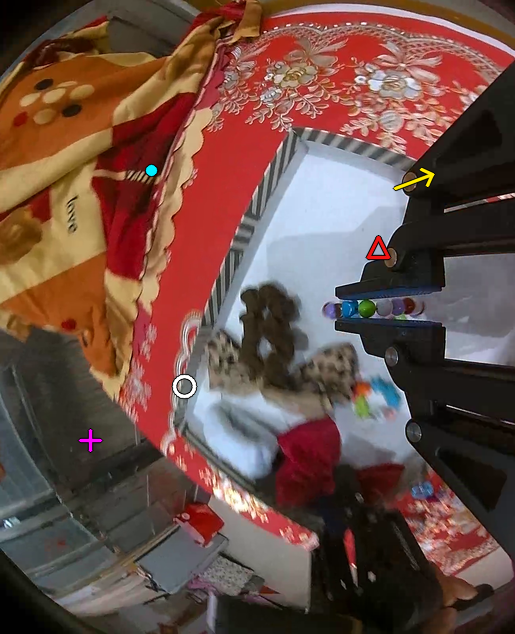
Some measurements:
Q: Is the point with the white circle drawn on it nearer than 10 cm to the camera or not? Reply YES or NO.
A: NO
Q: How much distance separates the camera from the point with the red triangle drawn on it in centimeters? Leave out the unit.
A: 16.4
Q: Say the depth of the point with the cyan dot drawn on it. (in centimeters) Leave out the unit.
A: 24.0
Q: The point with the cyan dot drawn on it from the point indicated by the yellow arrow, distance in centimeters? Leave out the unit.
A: 31.7
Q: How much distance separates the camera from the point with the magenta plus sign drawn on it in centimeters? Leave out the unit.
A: 60.0
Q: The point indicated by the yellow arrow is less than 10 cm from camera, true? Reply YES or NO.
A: YES
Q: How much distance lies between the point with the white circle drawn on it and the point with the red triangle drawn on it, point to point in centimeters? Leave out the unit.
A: 21.9
